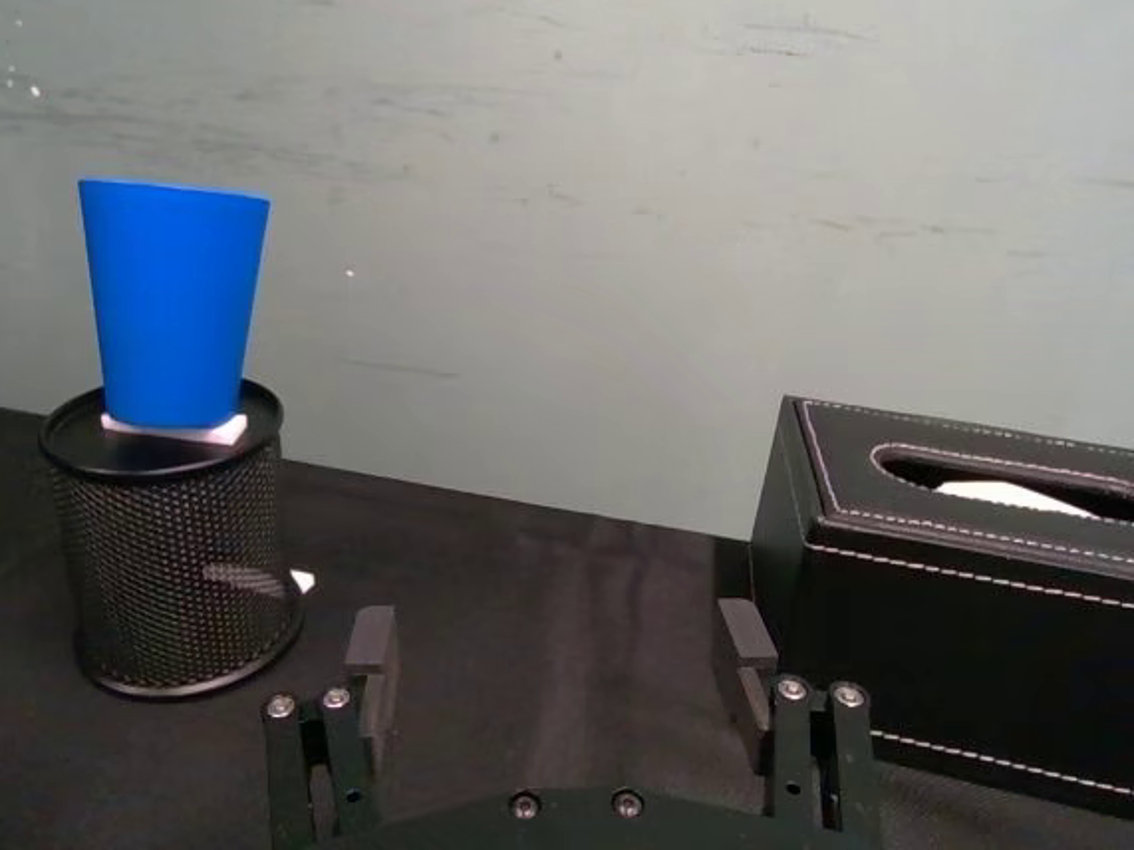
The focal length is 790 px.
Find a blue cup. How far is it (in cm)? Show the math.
Position in the image: (173, 253)
Edges: (155, 425), (175, 187)
Size in pixels = √((175 - 155)² + (425 - 187)²) = 239 px
True size ≈ 8.0 cm
Distance = focal length × true size / size in pixels = 790 × 8.0 / 239 = 26.4 cm
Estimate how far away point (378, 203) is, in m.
0.716
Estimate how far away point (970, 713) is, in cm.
27.9
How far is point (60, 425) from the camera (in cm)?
28.0
